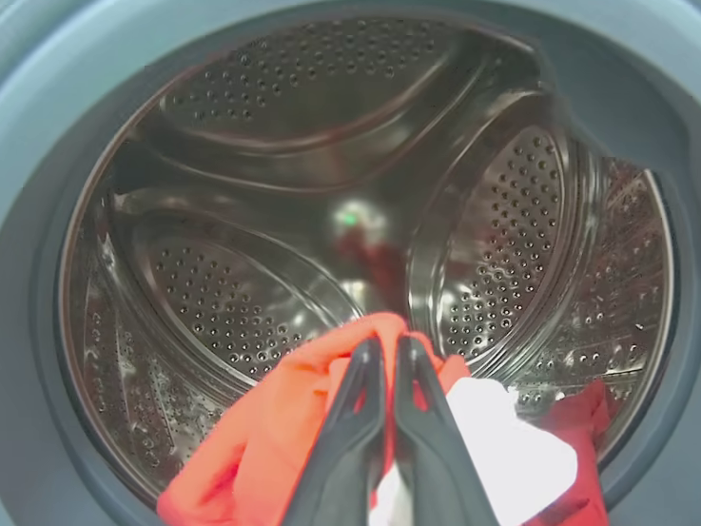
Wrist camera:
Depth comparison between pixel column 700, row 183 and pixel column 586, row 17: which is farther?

Pixel column 700, row 183.

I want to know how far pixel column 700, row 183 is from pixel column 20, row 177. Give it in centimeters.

18.9 cm.

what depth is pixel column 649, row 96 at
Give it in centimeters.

11.8 cm.

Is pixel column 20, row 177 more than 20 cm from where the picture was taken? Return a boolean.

False

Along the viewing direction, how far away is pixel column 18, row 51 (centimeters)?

10.9 cm.

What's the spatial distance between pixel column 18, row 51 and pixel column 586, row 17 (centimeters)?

12.7 cm.

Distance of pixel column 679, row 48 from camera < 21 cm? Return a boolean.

True

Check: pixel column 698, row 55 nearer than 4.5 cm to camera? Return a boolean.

False

